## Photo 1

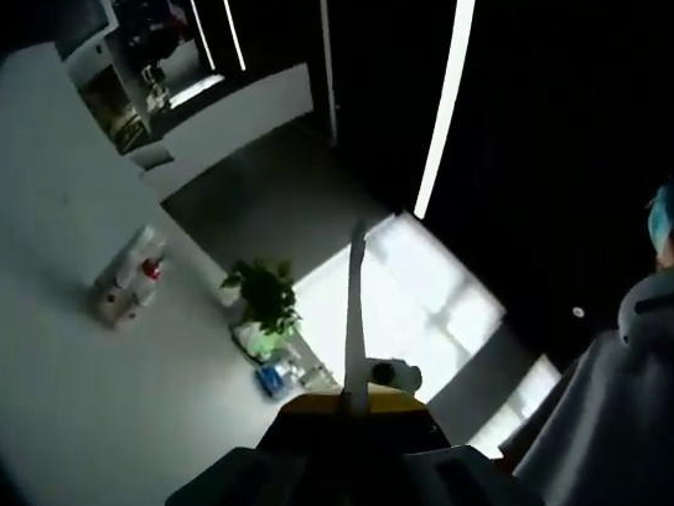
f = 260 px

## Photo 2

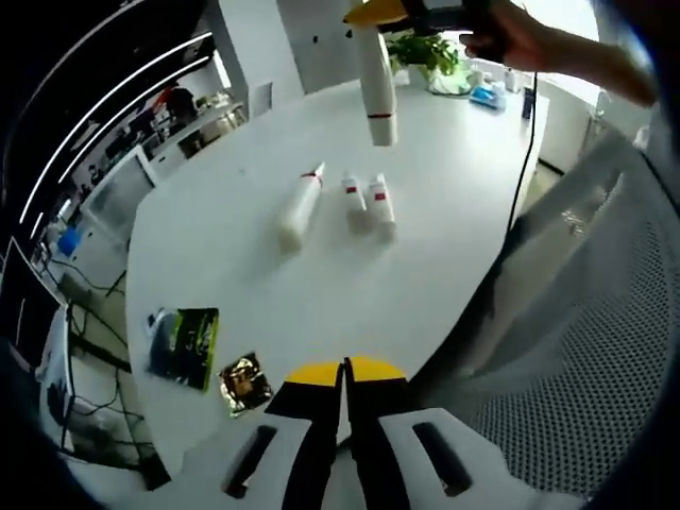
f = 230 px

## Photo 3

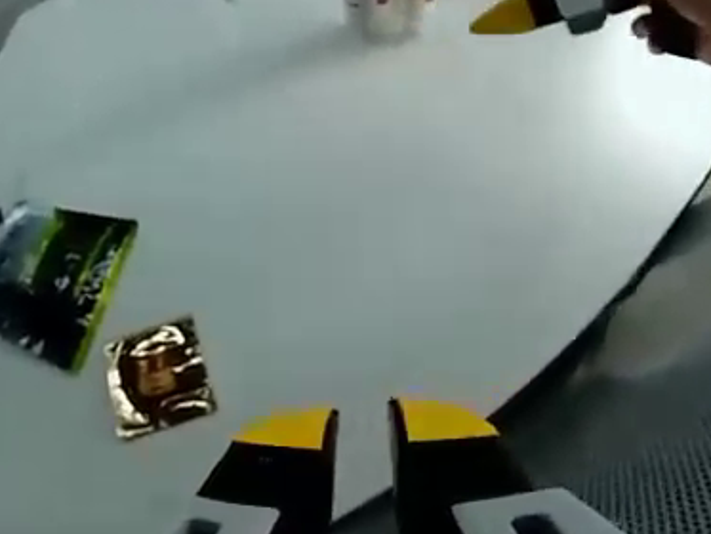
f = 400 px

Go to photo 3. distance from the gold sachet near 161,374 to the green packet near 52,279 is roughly twelve centimetres
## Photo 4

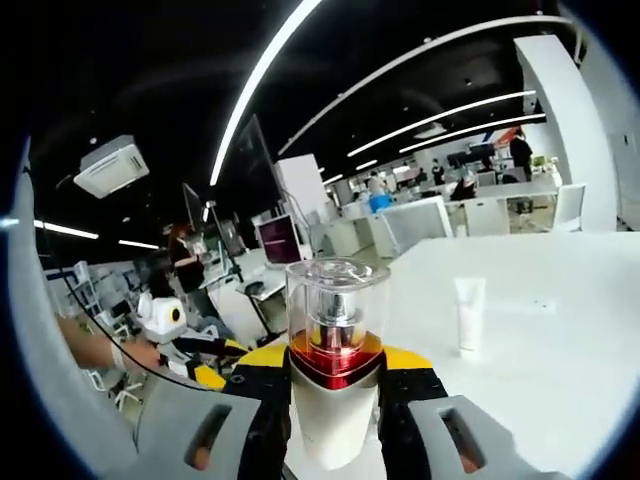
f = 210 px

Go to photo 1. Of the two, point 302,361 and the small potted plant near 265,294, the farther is point 302,361.
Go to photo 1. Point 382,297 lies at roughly two hundred sixty-five centimetres from the camera.
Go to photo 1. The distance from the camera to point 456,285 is two hundred sixty-five centimetres.
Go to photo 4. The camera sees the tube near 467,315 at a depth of thirty centimetres.
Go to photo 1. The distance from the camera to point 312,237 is two hundred ninety-seven centimetres.
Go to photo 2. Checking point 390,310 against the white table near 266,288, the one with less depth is point 390,310.
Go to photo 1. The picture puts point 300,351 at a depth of two hundred forty-one centimetres.
